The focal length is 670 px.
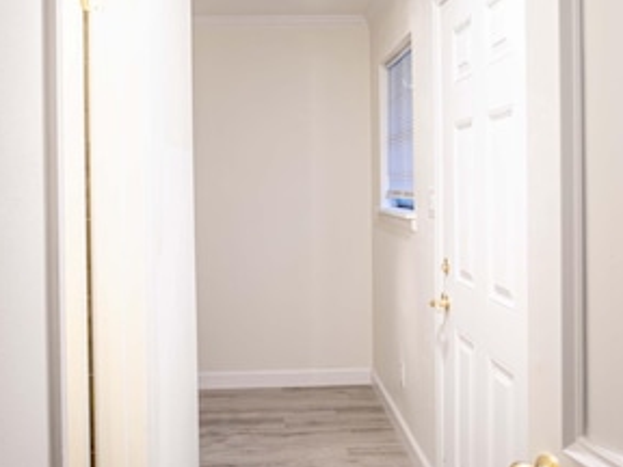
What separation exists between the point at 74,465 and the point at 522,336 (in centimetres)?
122

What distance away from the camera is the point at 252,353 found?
452 cm

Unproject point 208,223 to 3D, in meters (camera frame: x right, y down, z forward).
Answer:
(-0.68, -0.07, 4.44)

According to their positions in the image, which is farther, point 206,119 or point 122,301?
point 206,119

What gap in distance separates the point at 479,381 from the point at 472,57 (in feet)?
3.58

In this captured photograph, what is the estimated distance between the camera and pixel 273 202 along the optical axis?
14.7 ft

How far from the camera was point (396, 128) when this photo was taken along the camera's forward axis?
394 cm

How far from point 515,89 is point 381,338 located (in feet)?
8.52

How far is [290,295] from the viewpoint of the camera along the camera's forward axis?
453 cm

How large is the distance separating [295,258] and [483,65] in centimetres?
256

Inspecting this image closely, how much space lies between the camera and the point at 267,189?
176 inches

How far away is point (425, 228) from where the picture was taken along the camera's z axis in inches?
119

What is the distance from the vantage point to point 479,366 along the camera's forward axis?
2.30 meters

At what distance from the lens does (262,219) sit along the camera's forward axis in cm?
447

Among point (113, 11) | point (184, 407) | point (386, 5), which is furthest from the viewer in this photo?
point (386, 5)

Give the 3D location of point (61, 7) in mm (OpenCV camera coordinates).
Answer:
(-362, -328, 953)

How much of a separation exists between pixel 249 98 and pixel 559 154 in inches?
144

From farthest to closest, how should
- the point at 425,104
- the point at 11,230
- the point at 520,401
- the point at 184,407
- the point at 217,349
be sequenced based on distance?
the point at 217,349 > the point at 425,104 > the point at 184,407 > the point at 520,401 > the point at 11,230

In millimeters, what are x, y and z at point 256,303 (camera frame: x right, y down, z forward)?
(-370, 460, 4509)

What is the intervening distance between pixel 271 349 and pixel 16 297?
3.76 m

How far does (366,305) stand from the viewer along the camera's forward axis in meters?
4.59

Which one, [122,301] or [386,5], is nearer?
[122,301]

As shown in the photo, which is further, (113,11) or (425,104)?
(425,104)
